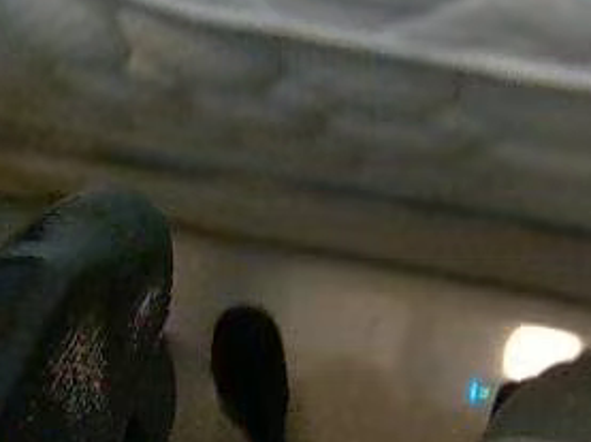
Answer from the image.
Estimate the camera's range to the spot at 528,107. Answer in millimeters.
293 mm
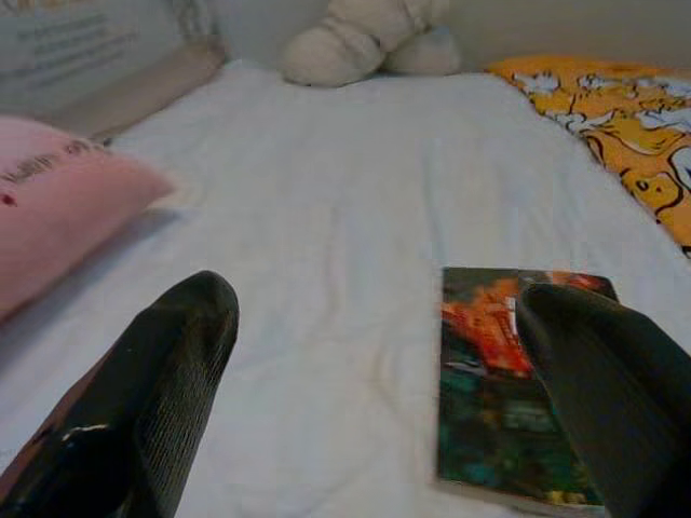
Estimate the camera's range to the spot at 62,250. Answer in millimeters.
328 mm
